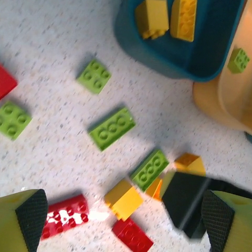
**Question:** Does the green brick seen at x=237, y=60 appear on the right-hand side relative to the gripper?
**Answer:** yes

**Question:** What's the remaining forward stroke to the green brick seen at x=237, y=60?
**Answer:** 310 mm

